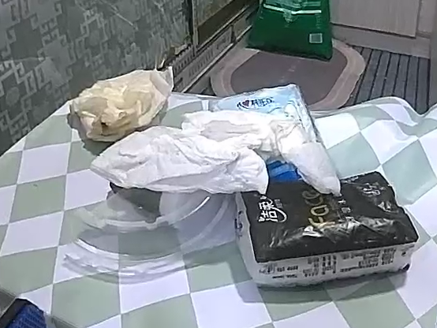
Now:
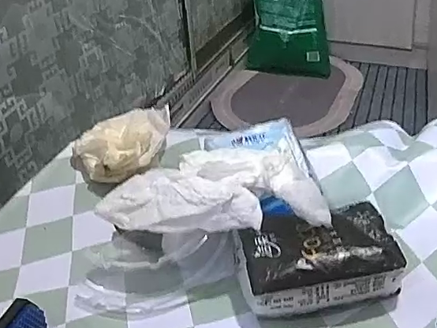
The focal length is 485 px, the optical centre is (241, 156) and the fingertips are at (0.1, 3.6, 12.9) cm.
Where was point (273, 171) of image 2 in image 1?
[281, 134]
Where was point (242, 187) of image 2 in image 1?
[248, 148]
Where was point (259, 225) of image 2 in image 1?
[265, 189]
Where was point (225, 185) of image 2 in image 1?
[229, 146]
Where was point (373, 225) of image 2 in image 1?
[383, 197]
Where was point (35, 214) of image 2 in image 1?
[27, 171]
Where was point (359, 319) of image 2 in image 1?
[365, 294]
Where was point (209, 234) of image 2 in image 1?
[211, 195]
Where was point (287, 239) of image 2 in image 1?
[293, 205]
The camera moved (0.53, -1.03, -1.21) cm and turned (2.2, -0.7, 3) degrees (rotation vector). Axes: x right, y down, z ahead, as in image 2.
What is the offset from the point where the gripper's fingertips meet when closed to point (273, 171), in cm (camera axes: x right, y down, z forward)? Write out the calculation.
Match in image 1: (281, 134)
Lens distortion: small
Corrected for the turn = (281, 134) rotated by (-2.2, 0.7, -3) degrees = (286, 150)
Parallax in y = 150 − 171 = -21 px
Pixels from centre = 150 − 156 = -6 px
Depth = (focal length × move down − pixels from centre × move ahead) ÷ parallax = (485 × (-1.03) − (-6) × (-1.21)) ÷ (-21) = (-499.55 − 7.26) ÷ (-21) = -506.81 ÷ (-21) = 24.1 cm
Right of the camera = (x − centre x) × depth ÷ focal length = (273 − 241) × 24.1 ÷ 485 = 1.6 cm
Down from the camera = (y − centre y) × depth ÷ focal length = (171 − 156) × 24.1 ÷ 485 = 0.7 cm
Offset = (right, down, depth) − fingertips = (1.6, 0.7, 24.1) − (0.1, 3.6, 12.9) = (1.5, -2.9, 11.2) cm
Between the fingers? no
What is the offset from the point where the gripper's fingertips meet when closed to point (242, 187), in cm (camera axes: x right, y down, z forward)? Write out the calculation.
Match in image 1: (248, 148)
Lens distortion: small
Corrected for the turn = (248, 148) rotated by (-2.2, 0.7, -3) degrees = (254, 166)
Parallax in y = 166 − 187 = -21 px
Pixels from centre = 166 − 156 = 10 px
Depth = (focal length × move down − pixels from centre × move ahead) ÷ parallax = (485 × (-1.03) − 10 × (-1.21)) ÷ (-21) = (-499.55 − (-12.1)) ÷ (-21) = -487.45 ÷ (-21) = 23.2 cm
Right of the camera = (x − centre x) × depth ÷ focal length = (242 − 241) × 23.2 ÷ 485 = 0.0 cm
Down from the camera = (y − centre y) × depth ÷ focal length = (187 − 156) × 23.2 ÷ 485 = 1.5 cm
Offset = (right, down, depth) − fingertips = (0.0, 1.5, 23.2) − (0.1, 3.6, 12.9) = (-0.1, -2.1, 10.3) cm
Between the fingers? no
